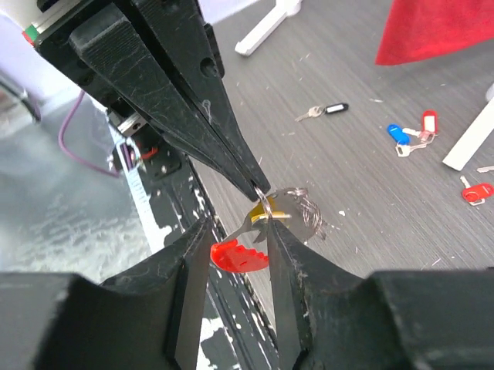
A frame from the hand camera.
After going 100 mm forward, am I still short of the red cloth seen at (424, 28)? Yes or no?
Yes.

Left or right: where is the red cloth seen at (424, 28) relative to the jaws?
Right.

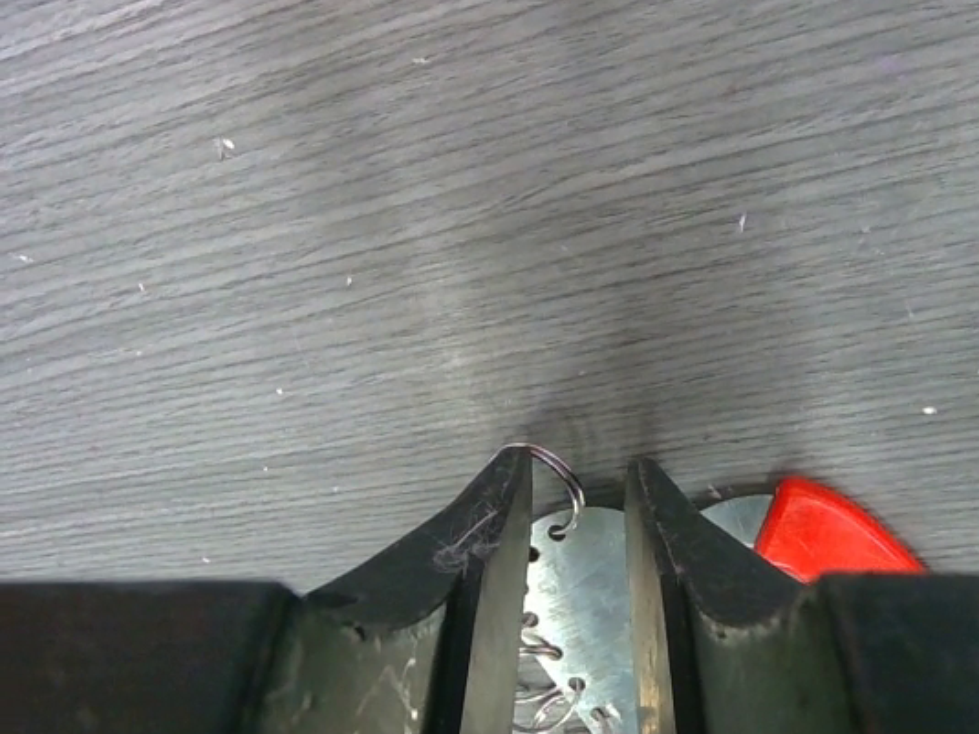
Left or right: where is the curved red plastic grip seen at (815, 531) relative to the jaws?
Right.

